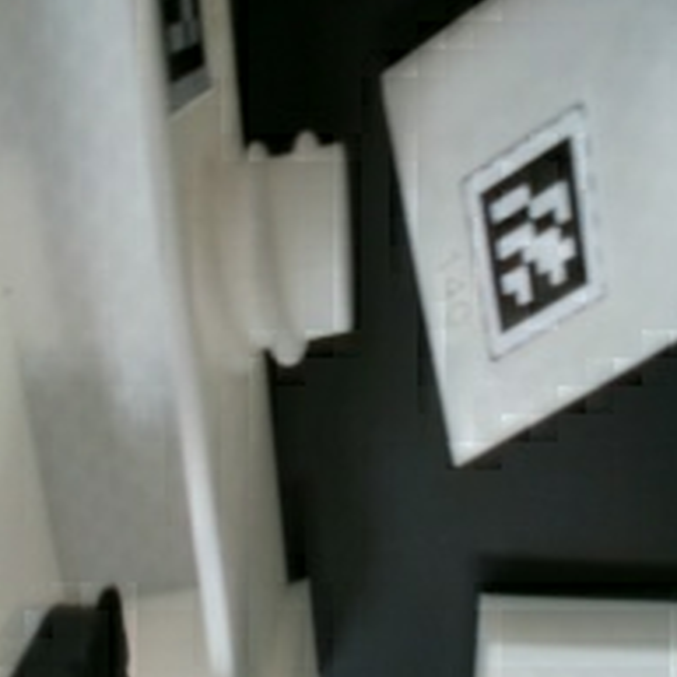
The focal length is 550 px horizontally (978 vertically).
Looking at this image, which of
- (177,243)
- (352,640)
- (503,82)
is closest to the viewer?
(177,243)

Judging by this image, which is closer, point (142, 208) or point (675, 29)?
point (675, 29)

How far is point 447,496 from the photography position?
0.15m

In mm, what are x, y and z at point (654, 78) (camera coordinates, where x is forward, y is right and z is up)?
(112, 65, 30)

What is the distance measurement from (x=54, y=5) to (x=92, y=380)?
52 millimetres

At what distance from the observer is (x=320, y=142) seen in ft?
0.43

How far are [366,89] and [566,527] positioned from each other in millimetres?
85

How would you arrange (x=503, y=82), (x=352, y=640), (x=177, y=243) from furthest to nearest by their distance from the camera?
(x=352, y=640), (x=503, y=82), (x=177, y=243)

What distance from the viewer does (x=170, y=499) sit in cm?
15.4

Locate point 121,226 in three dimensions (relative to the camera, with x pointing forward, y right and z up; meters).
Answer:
(0.139, -0.053, 0.015)

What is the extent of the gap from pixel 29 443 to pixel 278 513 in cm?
6.6

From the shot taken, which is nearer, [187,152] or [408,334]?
[187,152]

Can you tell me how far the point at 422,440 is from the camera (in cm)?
14.6

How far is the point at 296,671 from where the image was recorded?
0.14 meters

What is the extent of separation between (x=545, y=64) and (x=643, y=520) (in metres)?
0.08

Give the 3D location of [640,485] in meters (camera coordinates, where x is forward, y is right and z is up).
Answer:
(0.144, 0.081, -0.022)

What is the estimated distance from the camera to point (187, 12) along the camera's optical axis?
10.2 cm

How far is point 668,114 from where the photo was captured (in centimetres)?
11.3

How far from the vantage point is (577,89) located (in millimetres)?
114

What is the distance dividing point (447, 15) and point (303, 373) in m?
0.06

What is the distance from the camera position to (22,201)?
13.9cm

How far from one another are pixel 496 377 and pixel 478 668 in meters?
0.06

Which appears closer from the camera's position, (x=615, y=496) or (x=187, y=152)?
(x=187, y=152)
